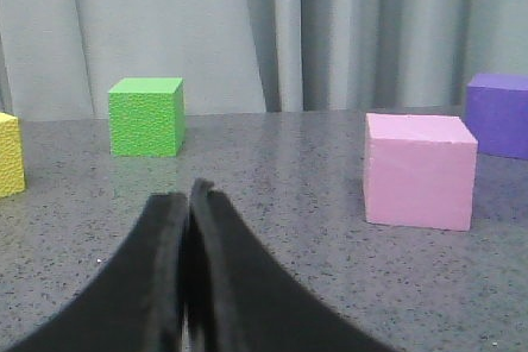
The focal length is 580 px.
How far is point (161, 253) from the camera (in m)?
0.090
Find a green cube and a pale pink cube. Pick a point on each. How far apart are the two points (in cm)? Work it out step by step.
Green cube: pixel (146, 112), depth ≈ 51.6 cm
Pale pink cube: pixel (419, 165), depth ≈ 37.0 cm
Gap in the image plane ≈ 18.4 cm
Depth gap = 51.6 - 37.0 = 14.6 cm
Straight-line distance = √(gap in the image plane² + depth gap²) = √(18.4² + 14.6²) = 23.5 cm
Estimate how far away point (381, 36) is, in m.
0.687
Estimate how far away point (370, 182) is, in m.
0.381
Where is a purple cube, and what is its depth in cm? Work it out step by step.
Pixel: (507, 106)
Edge pixels: (502, 156), (509, 75)
Size in the image = √((509 - 502)² + (156 - 75)²) = 81 px
Physical size ≈ 7.2 cm
Distance from the camera = focal length × physical size / size in the image = 580 × 7.2 / 81 = 51.6 cm
